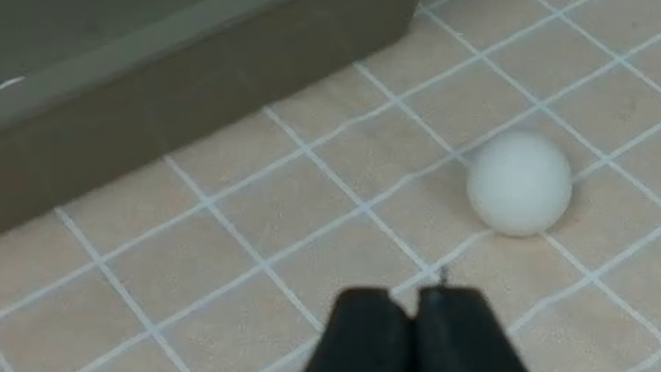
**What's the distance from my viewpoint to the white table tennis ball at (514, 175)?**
About 49.6 centimetres.

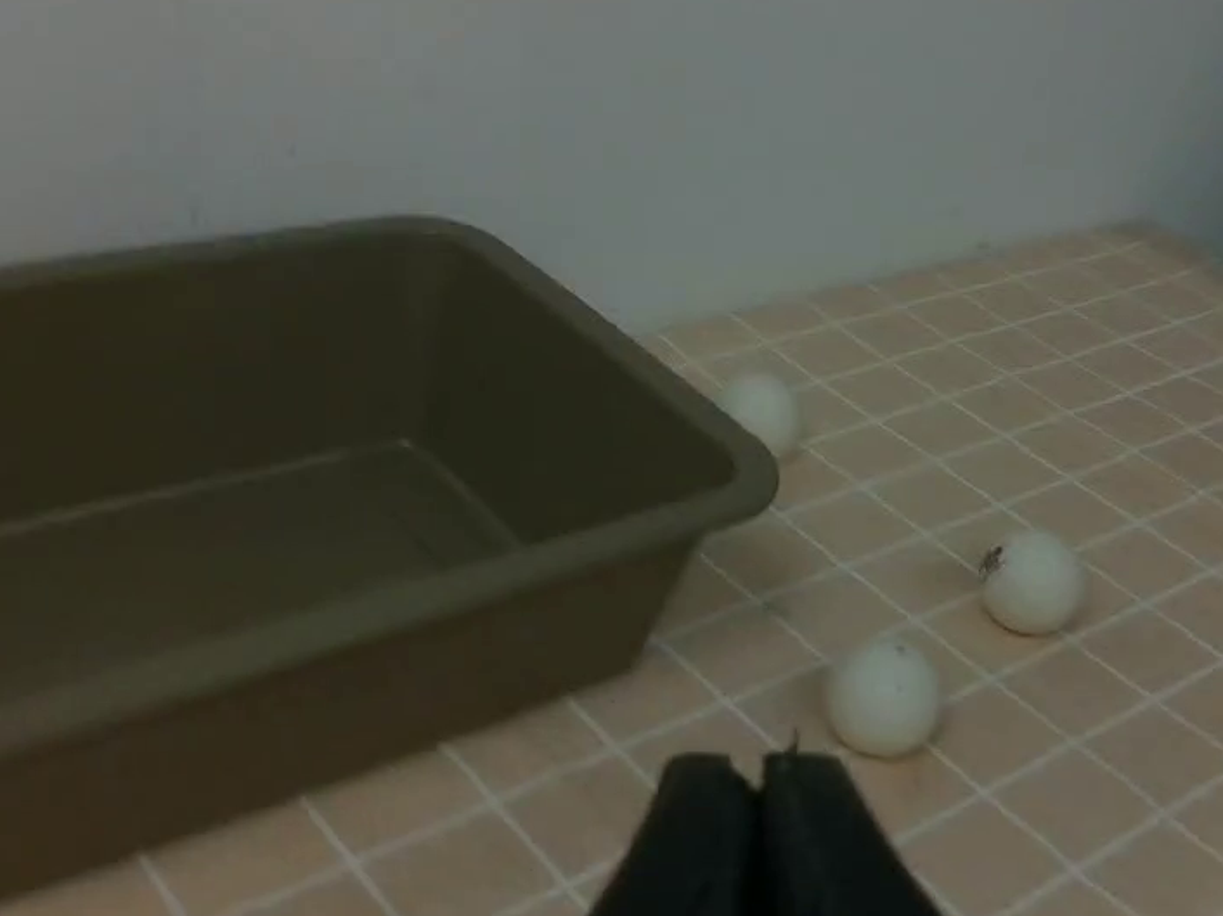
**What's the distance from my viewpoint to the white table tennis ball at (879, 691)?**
About 52.9 centimetres.

